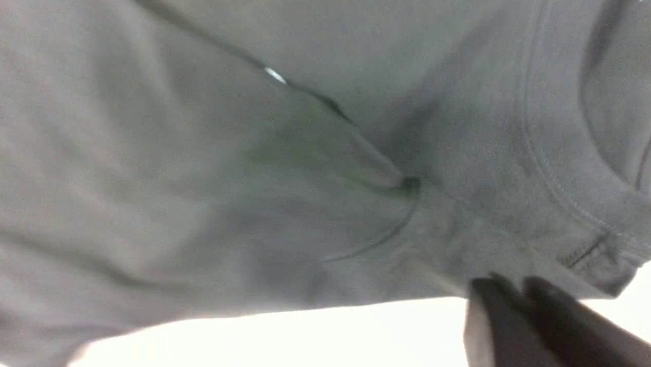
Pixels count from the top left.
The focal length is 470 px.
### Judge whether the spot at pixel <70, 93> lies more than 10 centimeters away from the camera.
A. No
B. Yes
B

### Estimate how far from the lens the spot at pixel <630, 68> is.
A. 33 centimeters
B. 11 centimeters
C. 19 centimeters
C

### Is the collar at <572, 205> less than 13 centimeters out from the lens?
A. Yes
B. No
B

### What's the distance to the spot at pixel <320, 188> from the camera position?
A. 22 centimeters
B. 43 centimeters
A

